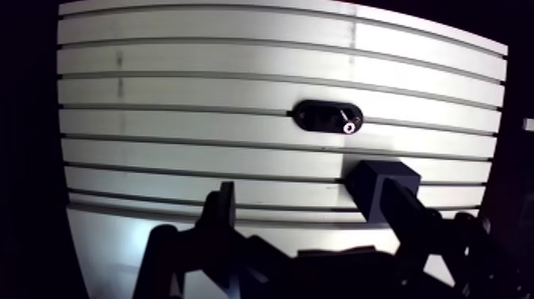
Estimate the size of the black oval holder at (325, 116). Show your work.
Physical size ≈ 11.0 cm
Edge pixels: (290, 113), (363, 119)
Size in pixels = √((363 − 290)² + (119 − 113)²) = 73 px
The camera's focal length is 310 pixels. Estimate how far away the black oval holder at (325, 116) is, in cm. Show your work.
Distance from the camera = focal length × physical size / size in pixels = 310 × 11.0 / 73 = 46.7 cm
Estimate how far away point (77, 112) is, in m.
0.435
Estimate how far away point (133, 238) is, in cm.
48.2
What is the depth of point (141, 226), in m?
0.474
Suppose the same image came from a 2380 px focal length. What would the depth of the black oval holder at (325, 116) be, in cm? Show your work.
Distance from the camera = focal length × physical size / size in pixels = 2380 × 11.0 / 73 = 358.6 cm
